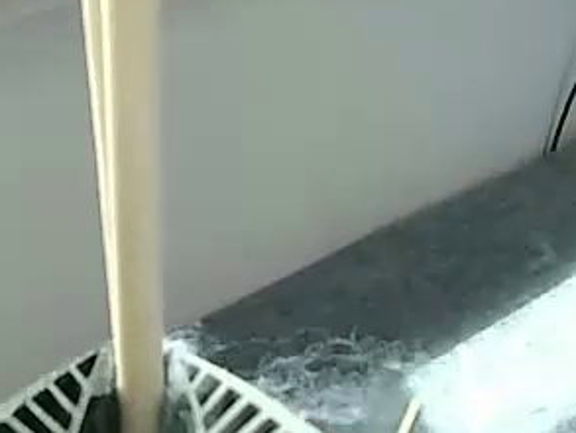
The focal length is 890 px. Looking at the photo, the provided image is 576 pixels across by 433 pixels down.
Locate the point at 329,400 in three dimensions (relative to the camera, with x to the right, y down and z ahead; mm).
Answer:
(23, 103, 501)

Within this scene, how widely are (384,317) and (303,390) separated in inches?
3.08

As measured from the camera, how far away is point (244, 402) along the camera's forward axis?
0.378 feet

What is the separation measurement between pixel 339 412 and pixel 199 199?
14.1 centimetres

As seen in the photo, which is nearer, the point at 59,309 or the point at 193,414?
the point at 193,414

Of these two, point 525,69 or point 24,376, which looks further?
point 525,69

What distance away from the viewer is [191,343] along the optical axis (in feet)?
1.76

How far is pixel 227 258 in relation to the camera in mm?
539

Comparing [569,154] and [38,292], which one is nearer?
[38,292]

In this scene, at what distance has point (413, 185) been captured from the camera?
62.2cm

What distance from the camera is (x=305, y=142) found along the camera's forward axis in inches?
20.93

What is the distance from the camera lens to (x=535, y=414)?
496 mm

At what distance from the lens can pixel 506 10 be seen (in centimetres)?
58.8

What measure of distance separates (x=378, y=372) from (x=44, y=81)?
0.835 feet

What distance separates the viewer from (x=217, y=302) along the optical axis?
55.4cm

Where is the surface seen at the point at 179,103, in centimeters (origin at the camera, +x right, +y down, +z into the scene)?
(-5.6, -5.8, 45.5)

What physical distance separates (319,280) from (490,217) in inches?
5.35

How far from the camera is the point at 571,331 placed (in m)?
0.55

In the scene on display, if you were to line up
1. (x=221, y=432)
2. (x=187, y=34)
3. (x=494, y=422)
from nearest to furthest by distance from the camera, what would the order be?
1. (x=221, y=432)
2. (x=187, y=34)
3. (x=494, y=422)

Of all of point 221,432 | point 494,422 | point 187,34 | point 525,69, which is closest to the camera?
point 221,432

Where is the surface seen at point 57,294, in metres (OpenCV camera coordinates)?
(-0.123, 0.042, 0.465)

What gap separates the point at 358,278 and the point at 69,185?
222 millimetres

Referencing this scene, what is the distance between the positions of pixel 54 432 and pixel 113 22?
0.05 m
